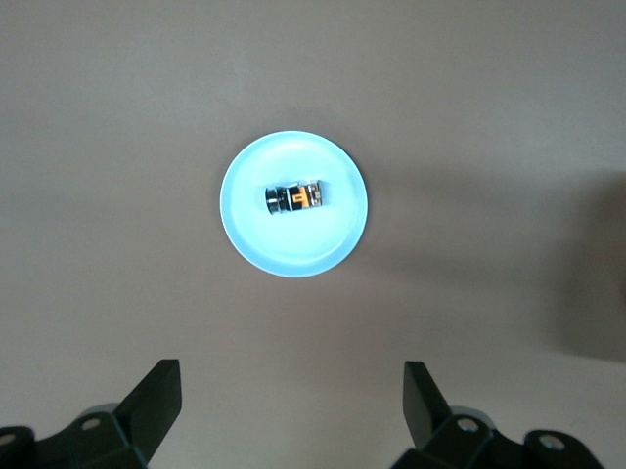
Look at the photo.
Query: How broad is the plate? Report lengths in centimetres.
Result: about 18.7 centimetres
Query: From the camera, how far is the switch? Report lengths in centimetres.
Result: about 45.8 centimetres
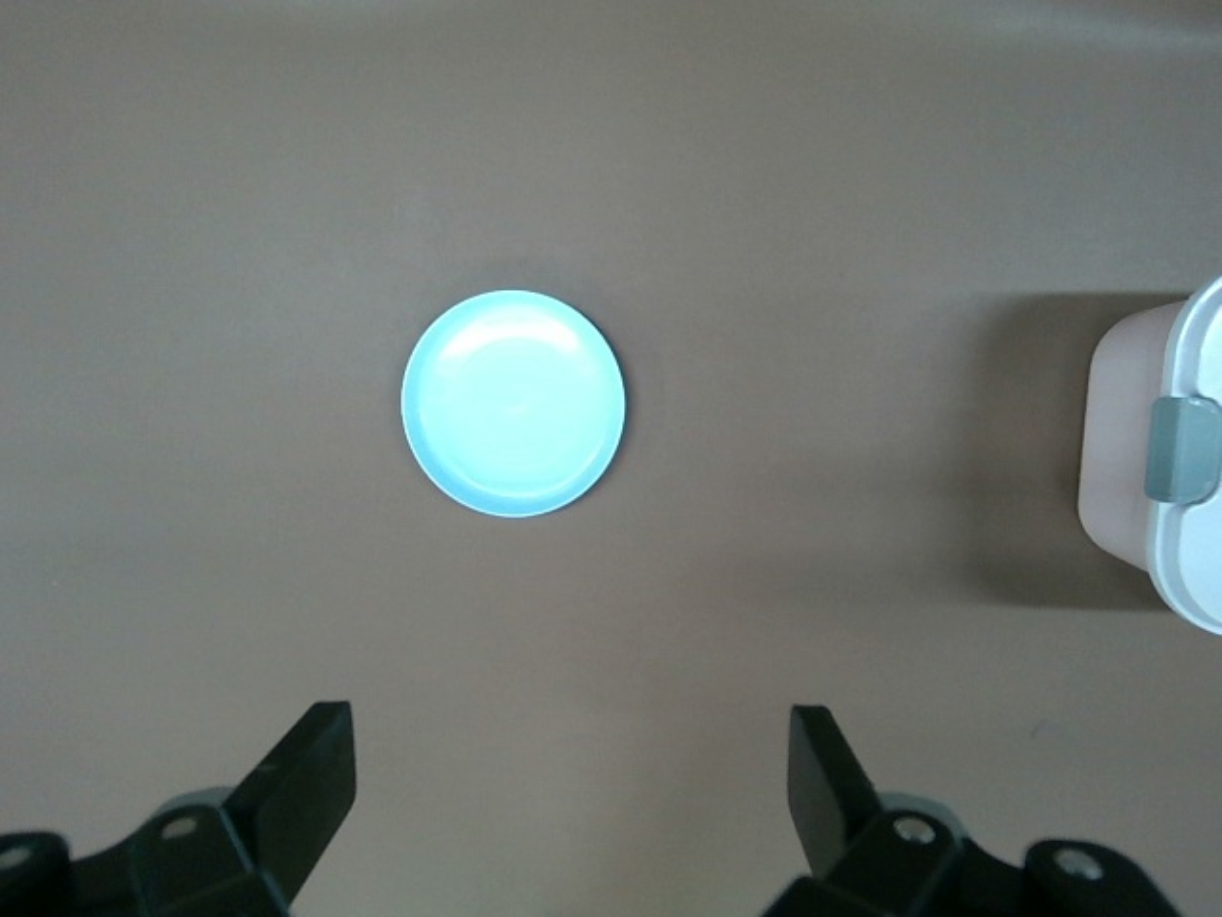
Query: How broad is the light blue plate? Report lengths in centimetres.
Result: about 18.8 centimetres
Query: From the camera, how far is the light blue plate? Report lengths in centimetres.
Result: about 61.9 centimetres
